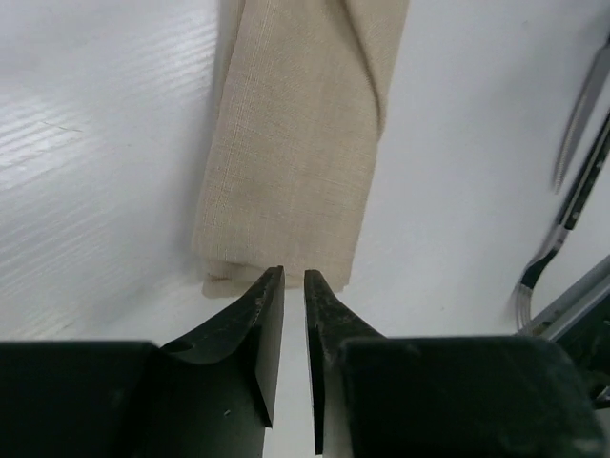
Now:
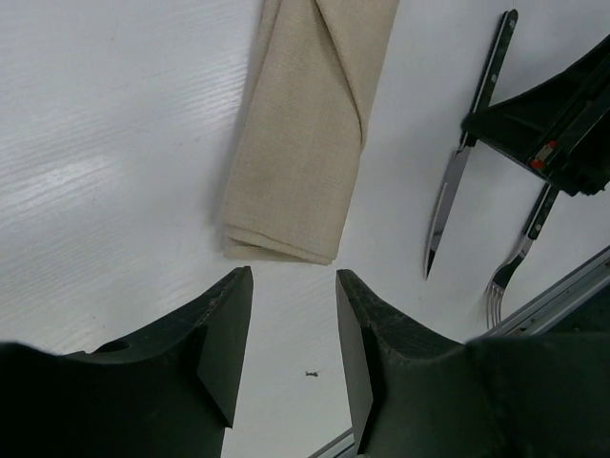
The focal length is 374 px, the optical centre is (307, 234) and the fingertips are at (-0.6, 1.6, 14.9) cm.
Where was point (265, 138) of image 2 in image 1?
[248, 133]
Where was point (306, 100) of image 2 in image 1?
[303, 75]
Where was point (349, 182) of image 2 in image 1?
[364, 185]
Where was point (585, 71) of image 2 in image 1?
out of view
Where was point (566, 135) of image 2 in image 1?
out of view
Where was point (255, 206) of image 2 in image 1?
[241, 228]
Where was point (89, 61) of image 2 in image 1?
out of view
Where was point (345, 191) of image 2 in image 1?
[359, 197]
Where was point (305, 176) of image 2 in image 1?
[305, 180]
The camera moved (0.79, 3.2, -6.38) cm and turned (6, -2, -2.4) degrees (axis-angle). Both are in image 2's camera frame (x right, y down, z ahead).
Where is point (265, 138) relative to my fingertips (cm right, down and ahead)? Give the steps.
In image 1: (248, 133)
Lens distortion: small
Without the rotation = (248, 133) rotated by (-6, 2, 2.4) degrees = (266, 172)
Disparity in y = 172 - 138 = 34 px
Pixels from centre = 172 - 234 = -62 px
Depth = (focal length * move down - pixels from centre * move ahead) / disparity = (374 * 3.2 - (-62) * (-6.38)) / 34 = (1196.8 - 395.56) / 34 = 801.24 / 34 = 23.6 cm
Right of the camera = (x - centre x) * depth / focal length = (265 - 307) * 23.6 / 374 = -2.7 cm
Down from the camera = (y - centre y) * depth / focal length = (138 - 234) * 23.6 / 374 = -6.1 cm
From the fingertips = (right, down, depth) - fingertips = (-2.7, -6.1, 23.6) - (-0.6, 1.6, 14.9) = (-2.1, -7.7, 8.7) cm
If I closed now, would that point be between the fingertips? no
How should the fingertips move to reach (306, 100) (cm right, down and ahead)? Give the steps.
In image 1: (303, 75)
Lens distortion: small
Without the rotation = (303, 75) rotated by (-6, 2, 2.4) degrees = (322, 120)
Disparity in y = 120 - 100 = 20 px
Pixels from centre = 120 - 234 = -114 px
Depth = (focal length * move down - pixels from centre * move ahead) / disparity = (374 * 3.2 - (-114) * (-6.38)) / 20 = (1196.8 - 727.32) / 20 = 469.48 / 20 = 23.5 cm
Right of the camera = (x - centre x) * depth / focal length = (306 - 307) * 23.5 / 374 = -0.1 cm
Down from the camera = (y - centre y) * depth / focal length = (100 - 234) * 23.5 / 374 = -8.4 cm
From the fingertips = (right, down, depth) - fingertips = (-0.1, -8.4, 23.5) - (-0.6, 1.6, 14.9) = (0.5, -10.0, 8.6) cm
If I closed now, would that point be between the fingertips? no
